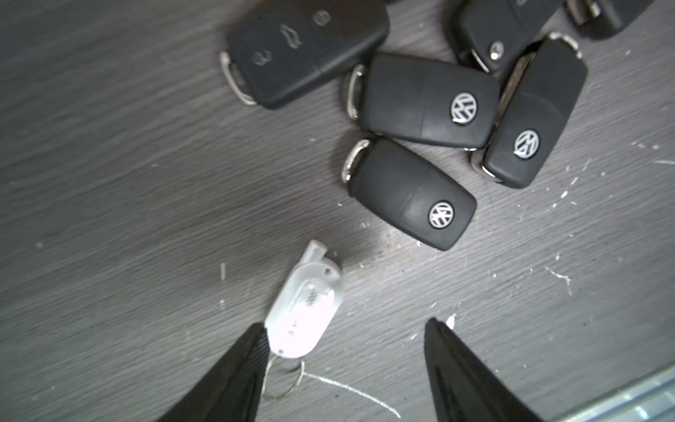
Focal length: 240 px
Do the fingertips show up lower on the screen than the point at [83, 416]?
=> No
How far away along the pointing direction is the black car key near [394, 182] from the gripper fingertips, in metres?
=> 0.040 meters
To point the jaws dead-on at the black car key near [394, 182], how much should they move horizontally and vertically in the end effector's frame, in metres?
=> Right by 0.024 meters and up by 0.047 meters
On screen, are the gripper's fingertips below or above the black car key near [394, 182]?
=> Below
